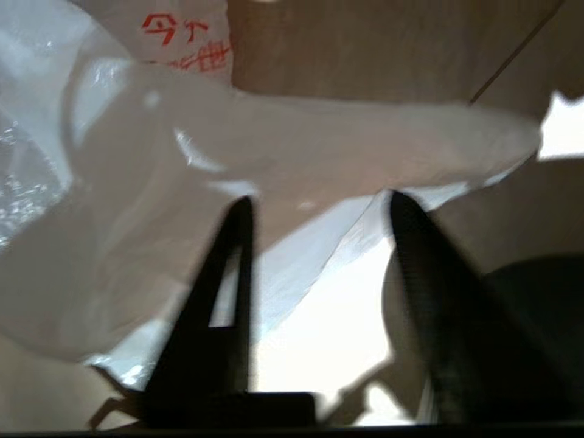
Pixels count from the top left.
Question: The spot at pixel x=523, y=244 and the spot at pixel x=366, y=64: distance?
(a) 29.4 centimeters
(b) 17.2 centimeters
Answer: b

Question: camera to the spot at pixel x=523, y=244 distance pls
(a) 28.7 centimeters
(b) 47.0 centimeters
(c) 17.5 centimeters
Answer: a

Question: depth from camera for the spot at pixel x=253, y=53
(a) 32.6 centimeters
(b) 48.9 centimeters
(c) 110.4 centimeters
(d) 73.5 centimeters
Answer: a

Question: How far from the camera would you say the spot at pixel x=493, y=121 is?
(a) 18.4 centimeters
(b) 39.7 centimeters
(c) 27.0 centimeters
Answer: c

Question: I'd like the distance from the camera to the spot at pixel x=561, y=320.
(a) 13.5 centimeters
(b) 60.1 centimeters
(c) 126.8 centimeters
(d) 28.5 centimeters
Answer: d

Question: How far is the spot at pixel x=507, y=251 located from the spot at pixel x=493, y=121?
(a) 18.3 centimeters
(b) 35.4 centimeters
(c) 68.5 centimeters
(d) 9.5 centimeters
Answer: d

